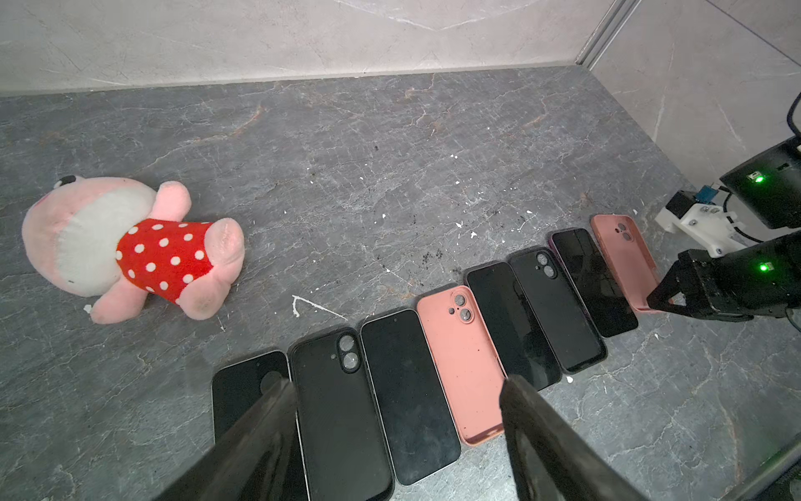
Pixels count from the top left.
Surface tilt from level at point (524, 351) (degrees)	2
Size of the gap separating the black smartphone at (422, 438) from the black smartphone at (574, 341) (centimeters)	15.4
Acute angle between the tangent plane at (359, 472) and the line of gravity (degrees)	87
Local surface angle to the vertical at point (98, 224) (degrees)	62
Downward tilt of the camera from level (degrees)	62
